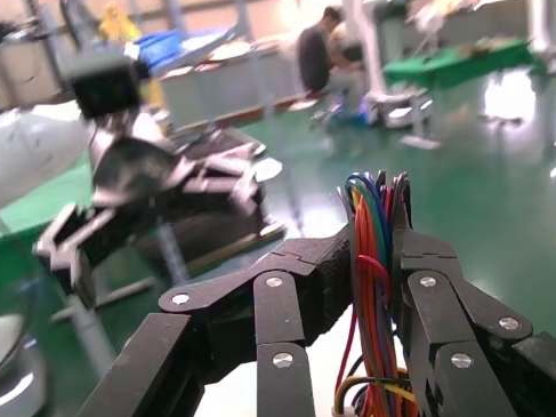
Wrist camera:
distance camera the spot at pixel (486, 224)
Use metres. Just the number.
2.714
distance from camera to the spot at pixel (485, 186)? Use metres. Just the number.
3.154
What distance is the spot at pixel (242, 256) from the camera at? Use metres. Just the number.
1.983
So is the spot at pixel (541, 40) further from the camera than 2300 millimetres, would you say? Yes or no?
Yes.
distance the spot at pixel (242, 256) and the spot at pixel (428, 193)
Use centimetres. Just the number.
174.2
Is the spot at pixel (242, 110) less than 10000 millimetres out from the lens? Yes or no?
Yes.
